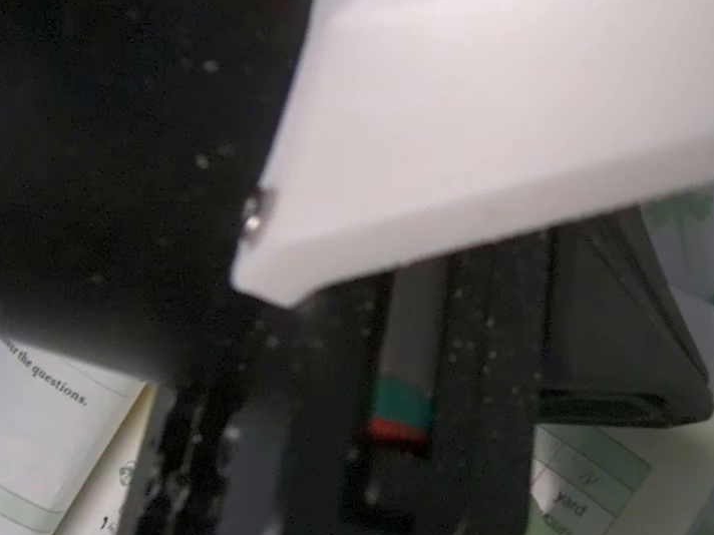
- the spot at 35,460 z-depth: 21.3 cm
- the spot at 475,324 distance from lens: 7.2 cm
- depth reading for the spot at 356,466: 6.4 cm
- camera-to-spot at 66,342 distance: 8.2 cm
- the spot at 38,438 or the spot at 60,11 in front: The spot at 60,11
